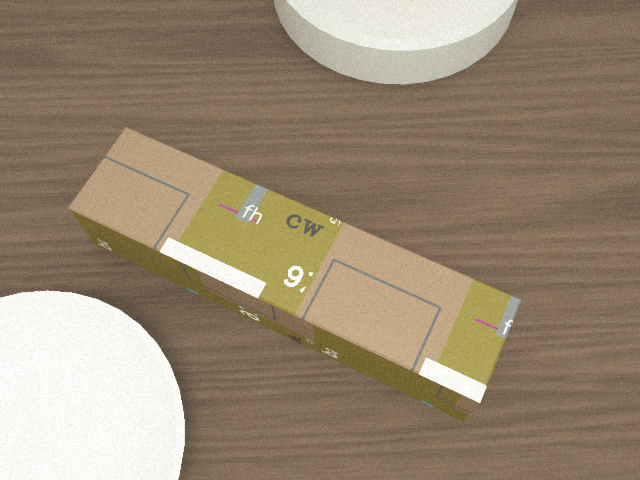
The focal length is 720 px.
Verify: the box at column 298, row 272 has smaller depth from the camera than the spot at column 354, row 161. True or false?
True
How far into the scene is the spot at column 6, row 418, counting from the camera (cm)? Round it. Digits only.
31
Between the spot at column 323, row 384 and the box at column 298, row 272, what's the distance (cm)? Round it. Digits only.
6
